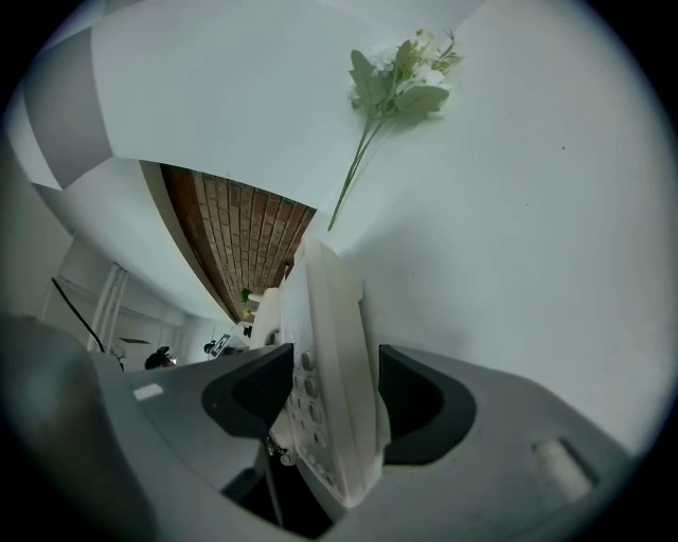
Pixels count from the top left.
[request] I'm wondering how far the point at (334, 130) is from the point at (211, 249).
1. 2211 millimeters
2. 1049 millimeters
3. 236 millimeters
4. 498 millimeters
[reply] 2
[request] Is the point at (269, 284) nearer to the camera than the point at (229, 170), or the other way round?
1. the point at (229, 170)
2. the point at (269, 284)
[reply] 1
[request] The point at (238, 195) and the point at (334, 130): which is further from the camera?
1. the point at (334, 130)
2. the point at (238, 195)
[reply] 2
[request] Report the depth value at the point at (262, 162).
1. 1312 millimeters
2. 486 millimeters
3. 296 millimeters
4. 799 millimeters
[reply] 3
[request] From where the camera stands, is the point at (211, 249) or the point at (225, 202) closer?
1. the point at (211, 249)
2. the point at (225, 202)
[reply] 2
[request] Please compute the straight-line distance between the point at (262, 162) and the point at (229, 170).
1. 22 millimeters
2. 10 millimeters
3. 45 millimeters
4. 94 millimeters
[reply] 4
